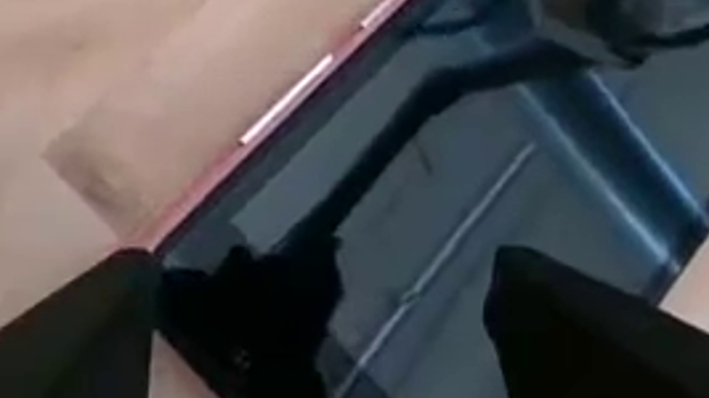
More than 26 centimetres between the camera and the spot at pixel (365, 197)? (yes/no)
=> no
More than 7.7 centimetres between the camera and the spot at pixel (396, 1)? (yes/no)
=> yes
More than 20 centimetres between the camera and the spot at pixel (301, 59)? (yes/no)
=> no
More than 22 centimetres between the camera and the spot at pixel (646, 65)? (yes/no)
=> no
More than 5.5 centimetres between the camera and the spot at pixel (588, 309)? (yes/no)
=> yes
